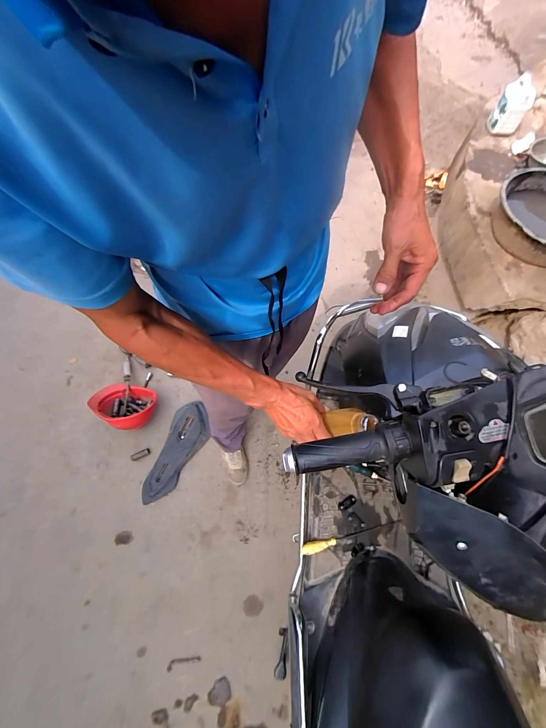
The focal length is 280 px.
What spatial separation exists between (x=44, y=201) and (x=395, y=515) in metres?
1.019

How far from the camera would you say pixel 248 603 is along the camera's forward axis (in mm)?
1043

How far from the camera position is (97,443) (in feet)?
4.082

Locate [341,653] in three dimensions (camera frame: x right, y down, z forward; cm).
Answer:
(15.0, 63.5, 61.5)

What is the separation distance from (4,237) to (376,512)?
98.8cm

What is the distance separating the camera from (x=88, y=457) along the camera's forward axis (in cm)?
120.7

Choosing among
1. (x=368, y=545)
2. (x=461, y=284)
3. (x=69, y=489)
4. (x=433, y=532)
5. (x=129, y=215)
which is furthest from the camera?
(x=461, y=284)

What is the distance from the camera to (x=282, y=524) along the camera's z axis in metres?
1.134

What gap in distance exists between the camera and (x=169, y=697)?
93.1cm

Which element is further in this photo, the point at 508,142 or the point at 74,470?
the point at 508,142

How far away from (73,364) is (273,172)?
148.1cm

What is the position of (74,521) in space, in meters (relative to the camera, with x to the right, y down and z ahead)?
(-0.762, 0.604, 1.074)

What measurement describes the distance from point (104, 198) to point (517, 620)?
1755 mm

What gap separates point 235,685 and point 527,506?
3.660 ft

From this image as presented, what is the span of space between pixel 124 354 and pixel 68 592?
36.45 inches

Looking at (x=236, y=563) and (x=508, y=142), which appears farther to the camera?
(x=508, y=142)

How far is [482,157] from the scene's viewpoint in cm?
135.5

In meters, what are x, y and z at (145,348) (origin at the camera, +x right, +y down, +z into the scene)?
(-0.167, -0.020, 0.366)

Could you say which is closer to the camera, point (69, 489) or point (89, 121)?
point (89, 121)

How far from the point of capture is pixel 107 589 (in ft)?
3.456

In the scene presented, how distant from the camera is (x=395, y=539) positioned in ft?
2.766

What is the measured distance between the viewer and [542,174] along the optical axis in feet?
3.688

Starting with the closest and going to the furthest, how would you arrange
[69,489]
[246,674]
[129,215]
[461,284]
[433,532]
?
[129,215]
[433,532]
[246,674]
[69,489]
[461,284]
